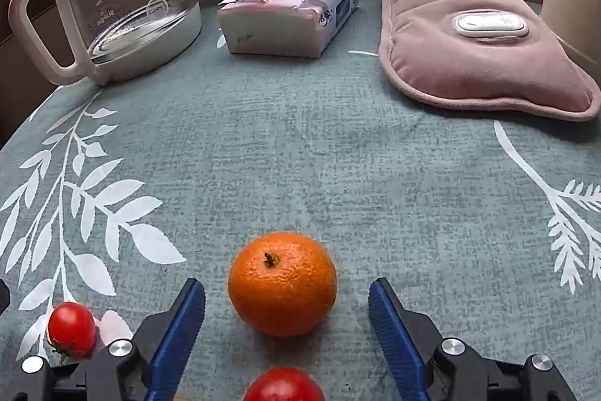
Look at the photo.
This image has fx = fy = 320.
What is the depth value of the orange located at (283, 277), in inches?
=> 4.1
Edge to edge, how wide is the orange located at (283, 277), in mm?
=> 38
